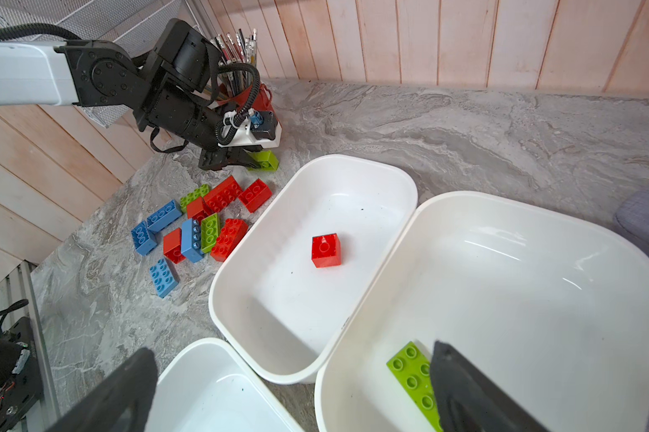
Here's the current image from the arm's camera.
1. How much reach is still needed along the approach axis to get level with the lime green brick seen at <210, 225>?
roughly 0.348 metres
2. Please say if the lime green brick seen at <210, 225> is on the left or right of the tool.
left
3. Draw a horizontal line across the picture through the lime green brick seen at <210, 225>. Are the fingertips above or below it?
below
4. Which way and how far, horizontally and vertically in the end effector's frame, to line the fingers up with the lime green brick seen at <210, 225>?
0.132 metres to the left and 0.162 metres down
